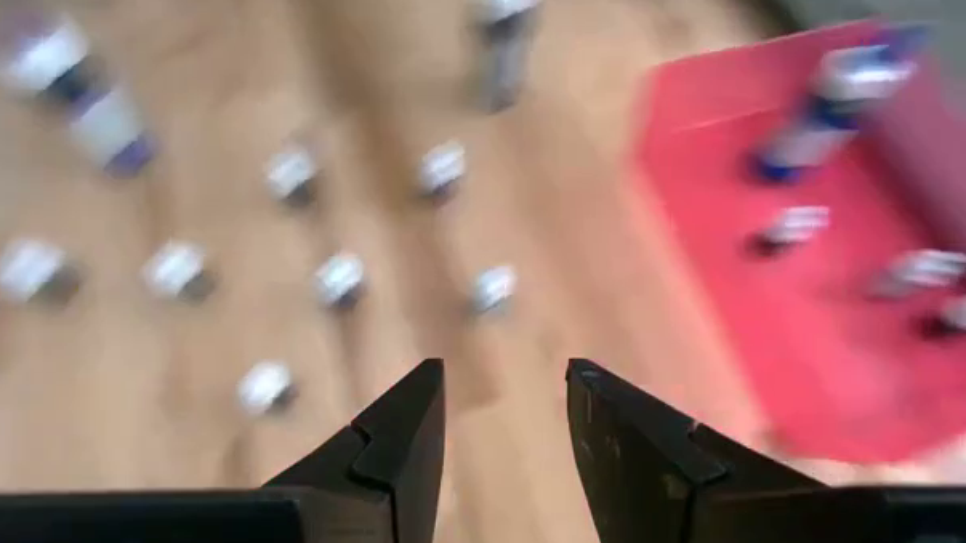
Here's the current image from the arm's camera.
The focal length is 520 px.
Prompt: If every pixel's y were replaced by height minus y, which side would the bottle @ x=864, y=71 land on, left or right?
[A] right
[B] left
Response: A

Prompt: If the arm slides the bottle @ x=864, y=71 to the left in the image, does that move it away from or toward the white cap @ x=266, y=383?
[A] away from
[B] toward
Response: B

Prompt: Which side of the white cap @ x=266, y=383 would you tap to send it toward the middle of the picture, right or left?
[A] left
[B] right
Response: A

